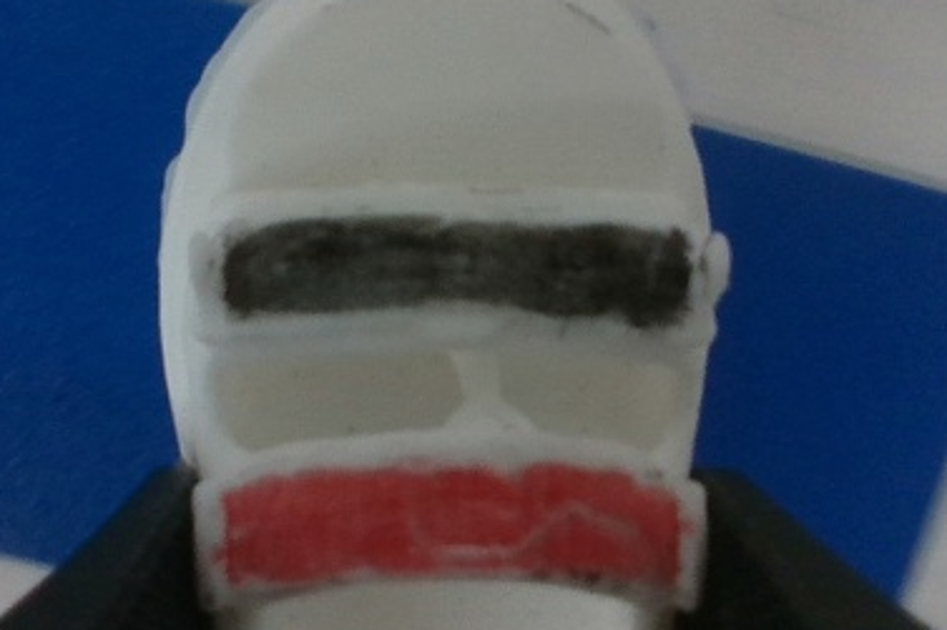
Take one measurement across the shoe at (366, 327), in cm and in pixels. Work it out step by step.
Real size ≈ 8.5 cm
Edge pixels: (162, 327), (714, 327)
Apparent size = 714 − 162 = 552 px
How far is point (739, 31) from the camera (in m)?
0.177
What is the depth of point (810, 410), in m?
0.187
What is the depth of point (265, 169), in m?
0.099
